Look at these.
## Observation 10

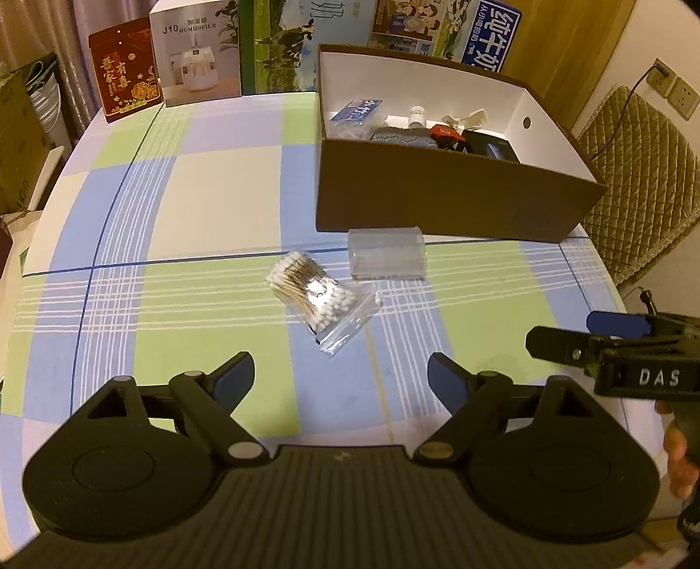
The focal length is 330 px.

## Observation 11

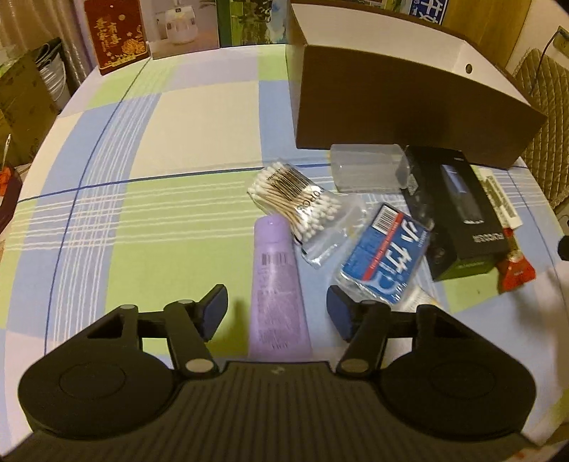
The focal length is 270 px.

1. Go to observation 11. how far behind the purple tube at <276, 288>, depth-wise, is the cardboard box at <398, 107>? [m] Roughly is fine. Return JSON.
{"value_m": 0.04}
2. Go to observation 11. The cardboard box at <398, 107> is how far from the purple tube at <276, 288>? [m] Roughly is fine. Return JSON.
{"value_m": 0.20}
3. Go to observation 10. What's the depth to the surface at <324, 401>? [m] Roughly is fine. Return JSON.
{"value_m": 0.25}
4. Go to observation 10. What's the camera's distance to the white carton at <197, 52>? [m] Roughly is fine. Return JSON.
{"value_m": 0.37}
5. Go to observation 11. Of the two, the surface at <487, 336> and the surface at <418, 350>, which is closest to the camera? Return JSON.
{"value": "surface at <418, 350>"}
